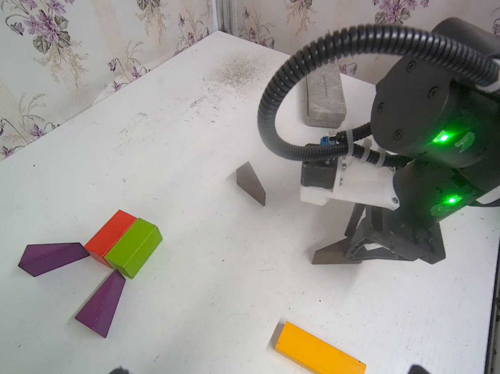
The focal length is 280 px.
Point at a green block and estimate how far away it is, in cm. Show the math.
Location: (132, 250)
Edges: (121, 237), (148, 257)
Size in the image = √((148 − 121)² + (257 − 237)²) = 34 px
Real size ≈ 3.8 cm
Distance = focal length × real size / size in the image = 280 × 3.8 / 34 = 31.3 cm
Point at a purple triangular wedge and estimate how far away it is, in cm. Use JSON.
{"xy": [96, 314], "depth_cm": 28.1}
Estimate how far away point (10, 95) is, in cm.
43.7
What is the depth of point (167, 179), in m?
0.42
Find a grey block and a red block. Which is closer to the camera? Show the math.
Grey block: at (326, 110), depth ≈ 48.9 cm
Red block: at (121, 221), depth ≈ 34.2 cm
Compare the depths: 34.2 < 48.9
Closer: red block
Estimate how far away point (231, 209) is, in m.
0.40
